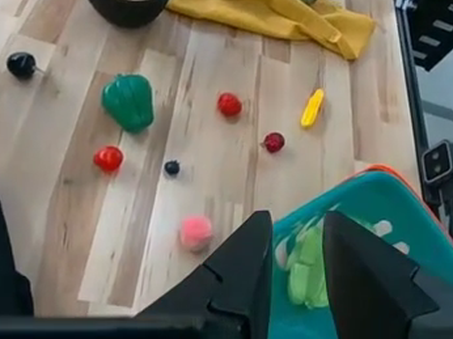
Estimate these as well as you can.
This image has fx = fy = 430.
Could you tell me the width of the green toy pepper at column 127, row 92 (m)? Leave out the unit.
0.046

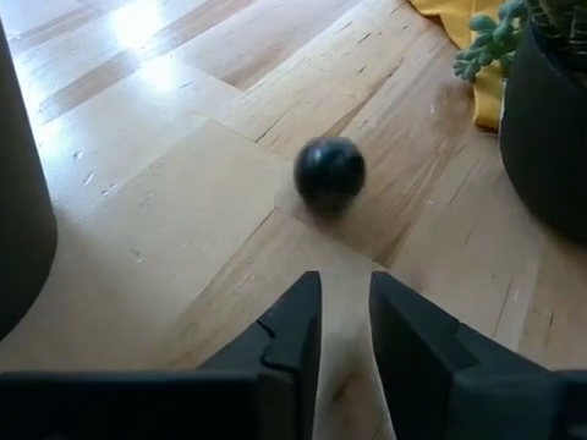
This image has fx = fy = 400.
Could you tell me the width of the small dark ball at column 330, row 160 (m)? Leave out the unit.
0.025

